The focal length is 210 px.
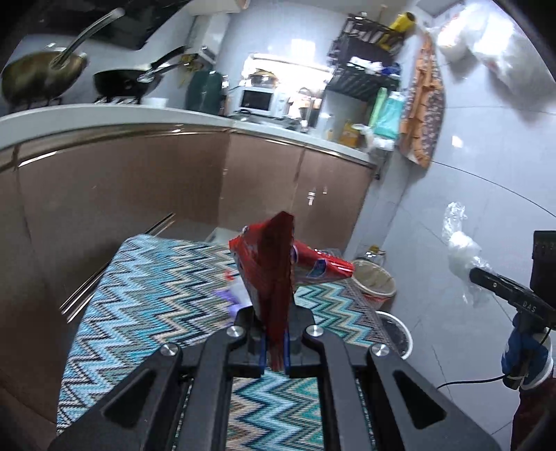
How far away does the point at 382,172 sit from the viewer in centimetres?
105.5

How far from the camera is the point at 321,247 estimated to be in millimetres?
1436

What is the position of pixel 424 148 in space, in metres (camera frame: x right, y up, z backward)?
(0.715, 0.409, -0.781)

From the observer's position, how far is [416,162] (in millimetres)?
843

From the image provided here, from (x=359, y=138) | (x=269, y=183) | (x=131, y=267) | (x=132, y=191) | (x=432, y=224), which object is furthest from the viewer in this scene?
(x=359, y=138)

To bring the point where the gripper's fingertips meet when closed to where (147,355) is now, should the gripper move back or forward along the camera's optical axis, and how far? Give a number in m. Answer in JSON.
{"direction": "forward", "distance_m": 0.107}

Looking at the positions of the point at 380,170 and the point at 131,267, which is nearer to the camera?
the point at 131,267

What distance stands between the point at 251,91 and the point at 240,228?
1.14 meters

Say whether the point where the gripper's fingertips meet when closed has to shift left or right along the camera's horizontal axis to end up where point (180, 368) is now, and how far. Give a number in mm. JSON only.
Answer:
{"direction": "left", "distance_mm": 35}

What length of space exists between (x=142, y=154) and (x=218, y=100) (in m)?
0.89

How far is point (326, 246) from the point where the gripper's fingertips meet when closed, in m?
1.34

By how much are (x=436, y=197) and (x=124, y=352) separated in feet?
3.67

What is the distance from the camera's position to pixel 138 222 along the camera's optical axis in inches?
20.89

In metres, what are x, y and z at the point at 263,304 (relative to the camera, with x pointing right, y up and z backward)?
(-0.004, -0.027, -0.077)

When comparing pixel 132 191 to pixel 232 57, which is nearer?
pixel 132 191

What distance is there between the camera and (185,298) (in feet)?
1.20

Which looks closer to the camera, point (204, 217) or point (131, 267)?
point (131, 267)

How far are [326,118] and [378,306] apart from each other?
4.762ft

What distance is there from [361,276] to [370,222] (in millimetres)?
313

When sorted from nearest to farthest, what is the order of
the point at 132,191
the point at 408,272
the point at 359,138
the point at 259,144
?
the point at 132,191
the point at 408,272
the point at 259,144
the point at 359,138

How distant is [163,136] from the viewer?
0.53 metres

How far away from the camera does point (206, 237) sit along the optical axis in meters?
1.25

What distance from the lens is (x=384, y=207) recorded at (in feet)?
3.57

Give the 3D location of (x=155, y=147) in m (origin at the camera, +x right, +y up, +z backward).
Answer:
(-0.347, 0.250, -0.510)

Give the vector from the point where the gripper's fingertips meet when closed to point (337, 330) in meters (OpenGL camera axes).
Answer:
(0.124, -0.156, -0.246)

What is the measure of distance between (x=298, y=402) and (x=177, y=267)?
360 millimetres

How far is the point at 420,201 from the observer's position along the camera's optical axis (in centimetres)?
85.4
